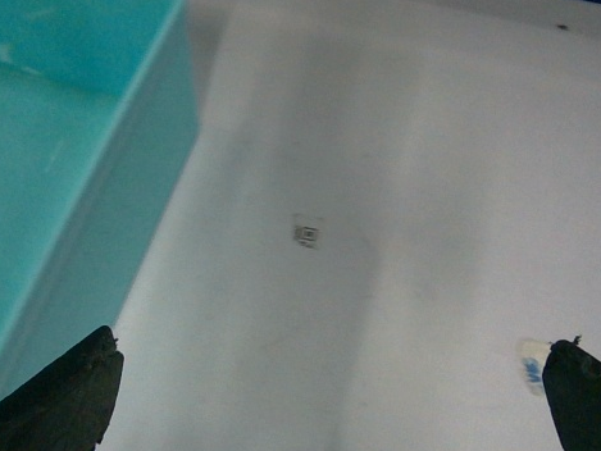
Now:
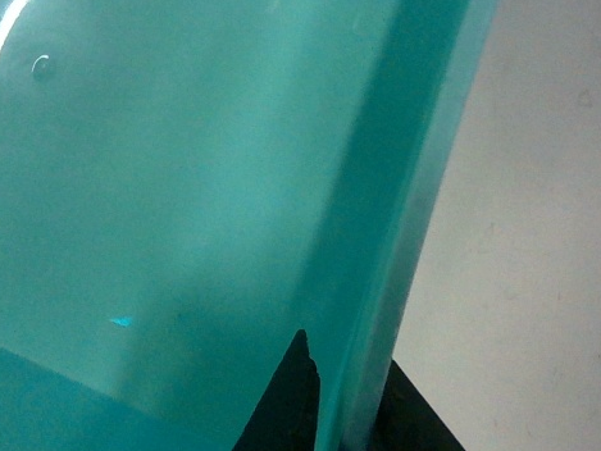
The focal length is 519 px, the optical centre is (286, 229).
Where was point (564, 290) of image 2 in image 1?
[241, 310]
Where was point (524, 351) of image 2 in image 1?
[220, 351]
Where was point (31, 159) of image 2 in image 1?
out of view
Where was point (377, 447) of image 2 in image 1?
on the gripper
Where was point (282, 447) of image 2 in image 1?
on the gripper
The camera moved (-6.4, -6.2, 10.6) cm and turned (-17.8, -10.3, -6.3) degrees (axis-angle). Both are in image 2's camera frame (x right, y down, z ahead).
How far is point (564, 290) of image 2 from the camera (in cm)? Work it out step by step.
Match in image 1: (241, 310)
Lens distortion: small
Without the rotation = (241, 310) rotated by (17.8, 10.3, 6.3) degrees = (335, 147)
Shift in x = 335 - 564 = -229 px
Pixels from centre = 335 - 286 = 49 px
Depth = (focal length · move right - pixels from centre · move ahead) / shift = (519 · (-6.4) - 49 · 10.6) / (-229) = (-3321.6 - 519.4) / (-229) = -3841 / (-229) = 16.8 cm
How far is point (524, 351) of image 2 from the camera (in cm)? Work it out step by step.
Match in image 1: (220, 351)
Lens distortion: small
Without the rotation = (220, 351) rotated by (17.8, 10.3, 6.3) degrees = (311, 184)
Shift in x = 311 - 524 = -213 px
Pixels from centre = 311 - 286 = 25 px
Depth = (focal length · move right - pixels from centre · move ahead) / shift = (519 · (-6.4) - 25 · 10.6) / (-213) = (-3321.6 - 265) / (-213) = -3586.6 / (-213) = 16.8 cm
